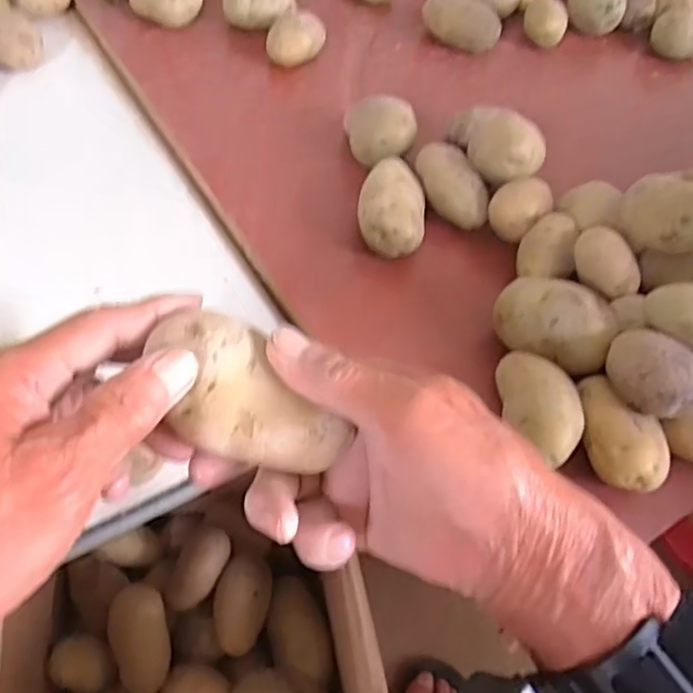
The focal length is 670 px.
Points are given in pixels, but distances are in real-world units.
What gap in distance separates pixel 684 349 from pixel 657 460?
72 millimetres

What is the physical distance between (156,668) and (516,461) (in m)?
0.474

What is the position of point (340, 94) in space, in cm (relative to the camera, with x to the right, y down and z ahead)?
(-0.6, -25.4, 66.9)

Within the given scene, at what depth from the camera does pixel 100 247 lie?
542mm

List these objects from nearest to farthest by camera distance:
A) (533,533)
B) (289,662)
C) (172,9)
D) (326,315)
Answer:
(533,533) < (326,315) < (289,662) < (172,9)

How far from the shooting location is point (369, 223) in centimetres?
52.0

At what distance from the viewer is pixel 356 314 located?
0.513m

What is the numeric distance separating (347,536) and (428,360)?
23.3 cm

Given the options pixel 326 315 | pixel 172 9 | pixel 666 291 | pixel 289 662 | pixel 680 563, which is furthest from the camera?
pixel 680 563

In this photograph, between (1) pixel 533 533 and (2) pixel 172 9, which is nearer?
(1) pixel 533 533

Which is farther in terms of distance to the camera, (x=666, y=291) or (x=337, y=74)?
(x=337, y=74)

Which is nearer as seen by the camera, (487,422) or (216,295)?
(487,422)

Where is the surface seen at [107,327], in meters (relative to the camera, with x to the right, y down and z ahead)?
(-0.094, -0.008, 0.264)

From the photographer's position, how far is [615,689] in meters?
0.238

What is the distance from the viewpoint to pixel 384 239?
51.9 cm

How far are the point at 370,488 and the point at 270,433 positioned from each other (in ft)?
0.182

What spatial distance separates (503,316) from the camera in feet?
1.585

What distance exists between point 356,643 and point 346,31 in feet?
1.981

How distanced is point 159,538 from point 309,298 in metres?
0.308

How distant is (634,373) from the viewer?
1.389 feet

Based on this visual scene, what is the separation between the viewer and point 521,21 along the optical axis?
29.82 inches

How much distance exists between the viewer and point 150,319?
0.279 m

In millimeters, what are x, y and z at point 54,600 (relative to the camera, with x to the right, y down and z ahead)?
(-273, 237, 629)
